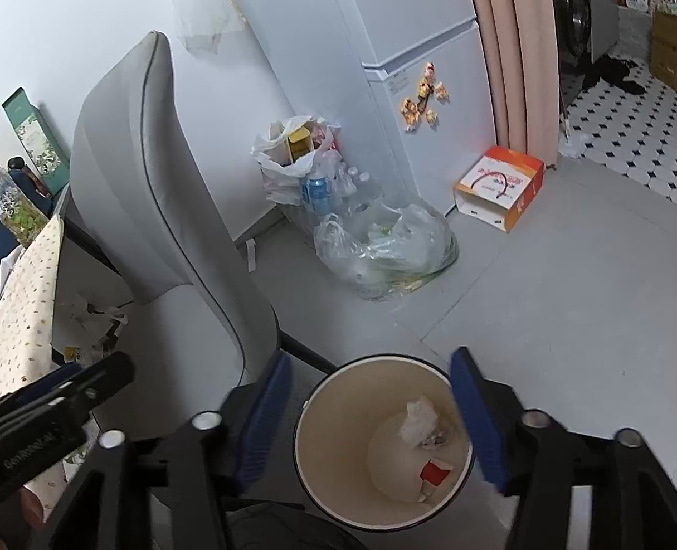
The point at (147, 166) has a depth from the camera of 0.31 meters.
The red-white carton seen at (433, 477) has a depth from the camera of 0.51 meters.
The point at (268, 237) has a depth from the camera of 1.36 meters.
